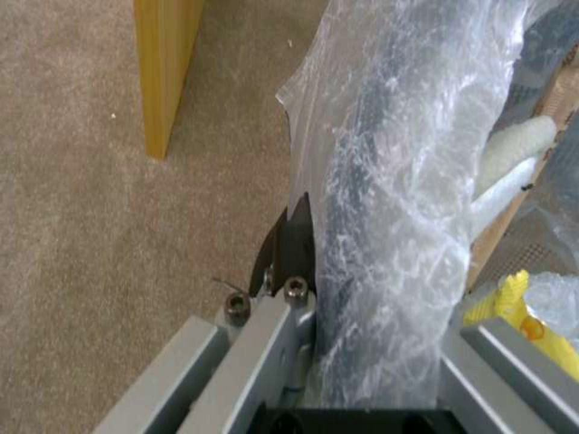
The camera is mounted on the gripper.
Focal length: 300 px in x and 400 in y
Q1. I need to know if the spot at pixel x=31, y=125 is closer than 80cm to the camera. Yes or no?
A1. yes

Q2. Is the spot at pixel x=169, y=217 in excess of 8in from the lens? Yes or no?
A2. yes

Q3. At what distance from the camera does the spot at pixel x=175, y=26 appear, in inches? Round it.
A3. 14

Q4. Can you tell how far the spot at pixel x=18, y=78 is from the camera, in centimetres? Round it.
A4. 39

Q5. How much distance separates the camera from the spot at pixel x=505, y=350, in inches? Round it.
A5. 3

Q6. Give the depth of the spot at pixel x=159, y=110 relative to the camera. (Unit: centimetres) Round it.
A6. 35

